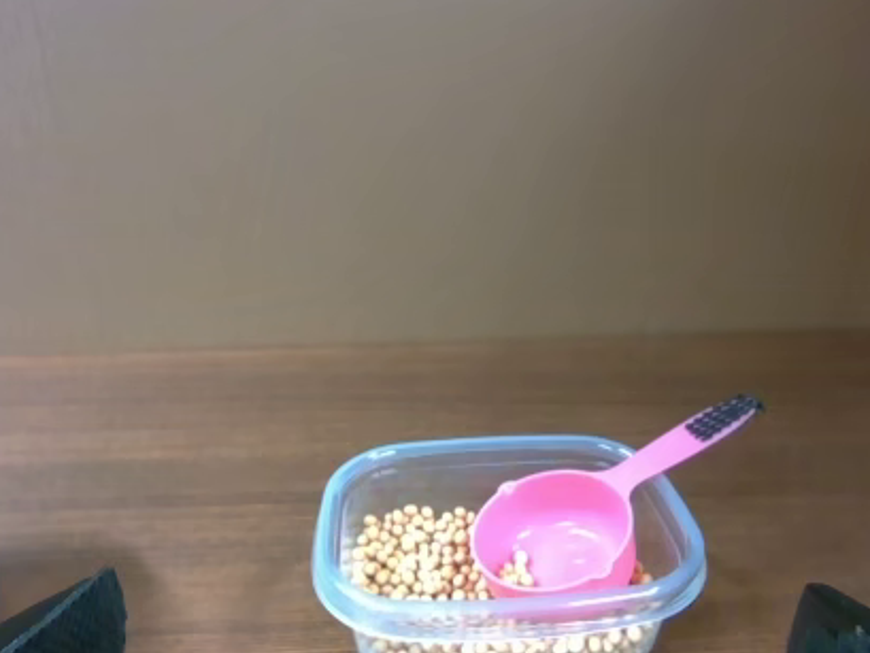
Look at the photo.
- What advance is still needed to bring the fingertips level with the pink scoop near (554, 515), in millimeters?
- 204 mm
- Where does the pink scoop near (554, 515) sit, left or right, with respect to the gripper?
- Right
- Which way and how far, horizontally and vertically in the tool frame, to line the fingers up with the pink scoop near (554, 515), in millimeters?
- Right: 45 mm; down: 137 mm
